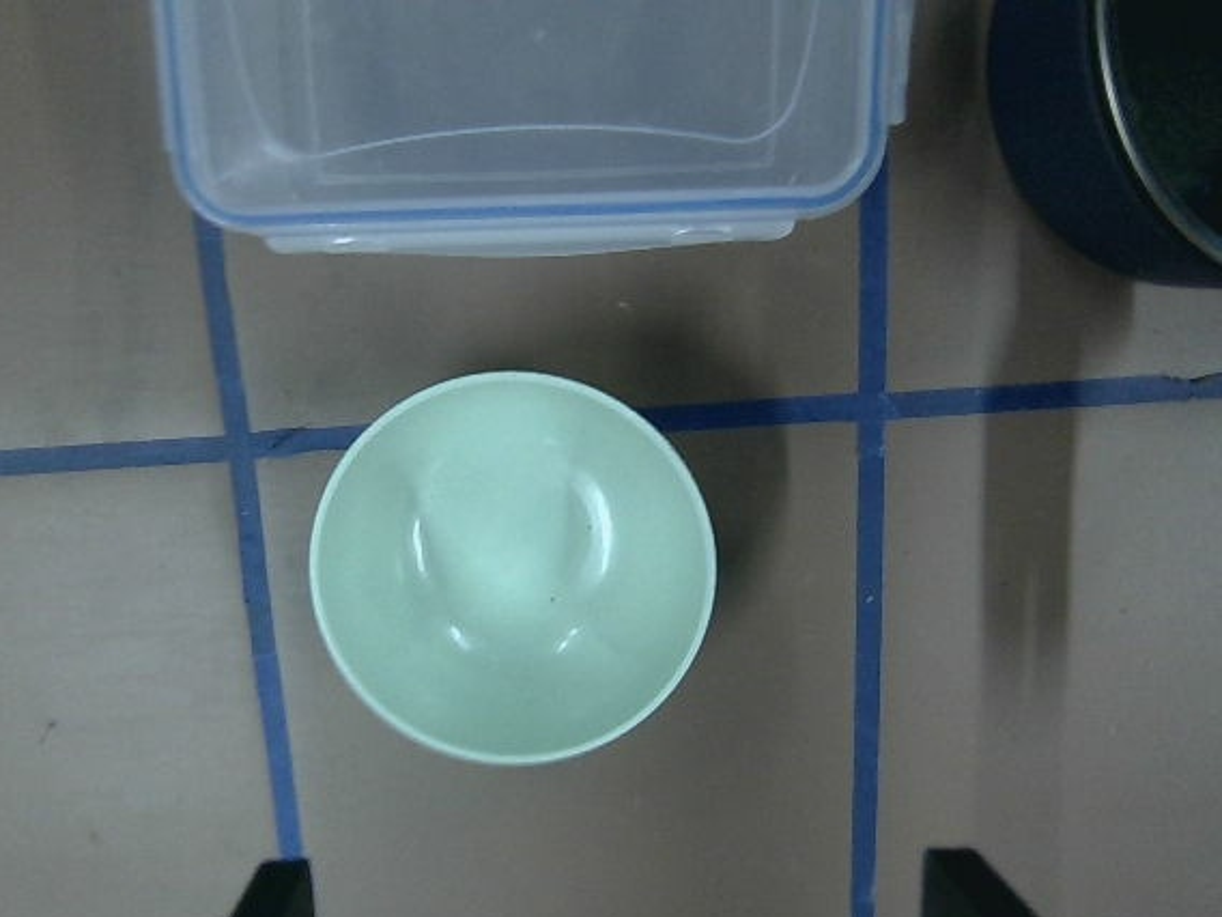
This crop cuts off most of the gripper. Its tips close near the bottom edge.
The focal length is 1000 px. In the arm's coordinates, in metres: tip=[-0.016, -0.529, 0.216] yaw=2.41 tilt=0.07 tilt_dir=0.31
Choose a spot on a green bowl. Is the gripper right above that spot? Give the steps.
Green bowl: pixel (513, 549)
Where the gripper would land: (595, 574)
Offset right in the image ≈ -0.031 m
Offset up in the image ≈ 0.009 m
Image right, in the arm's axes = (cos(yaw), sin(yaw)) = (cos(2.41), sin(2.41)) = (-0.744, 0.668)
Image up, in the arm's axes = (-sin(yaw), cos(yaw)) = (-0.668, -0.744)
Move = offset right × image right + offset up × image up = -0.031 × (-0.744, 0.668) + 0.009 × (-0.668, -0.744) = (0.017, -0.027) m
Target = tip + move = (-0.016, -0.529) + (0.017, -0.027) = (0.001, -0.556) m
Length of the move = √(0.017² + (-0.027)²) = 0.032 m
Lined up (within 0.02 m)? 0.032 ≥ 0.02, so no
